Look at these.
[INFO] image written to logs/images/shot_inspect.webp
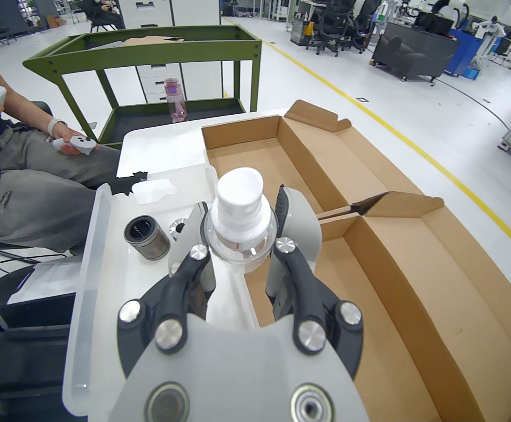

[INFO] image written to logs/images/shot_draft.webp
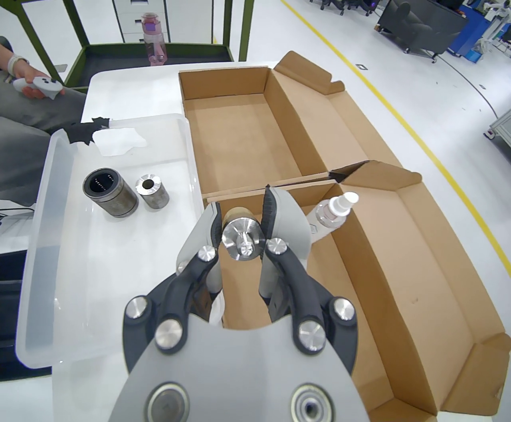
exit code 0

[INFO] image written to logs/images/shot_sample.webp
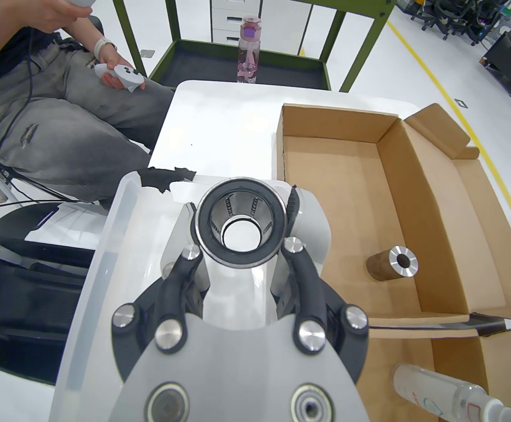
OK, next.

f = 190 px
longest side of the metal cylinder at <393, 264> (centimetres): 6.1
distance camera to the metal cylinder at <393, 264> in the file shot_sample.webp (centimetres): 22.1
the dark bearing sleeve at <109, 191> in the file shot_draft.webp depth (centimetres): 25.9
